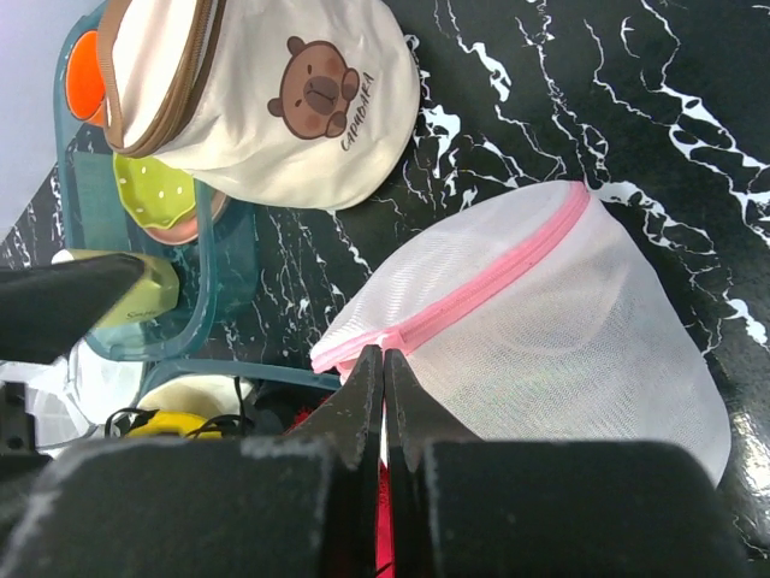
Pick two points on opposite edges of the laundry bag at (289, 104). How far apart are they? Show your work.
Real span ≈ 21.9 cm
Edge pixels: (106, 104), (418, 104)
Apparent span = 418 − 106 = 312 px
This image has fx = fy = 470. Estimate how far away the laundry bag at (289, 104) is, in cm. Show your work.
Depth = focal length × real span ÷ apparent span = 470 × 21.9 ÷ 312 = 33.0 cm
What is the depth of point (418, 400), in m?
0.099
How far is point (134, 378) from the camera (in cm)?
57.7
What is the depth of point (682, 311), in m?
0.289
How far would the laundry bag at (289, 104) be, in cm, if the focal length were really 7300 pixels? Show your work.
Depth = focal length × real span ÷ apparent span = 7300 × 21.9 ÷ 312 = 512.4 cm
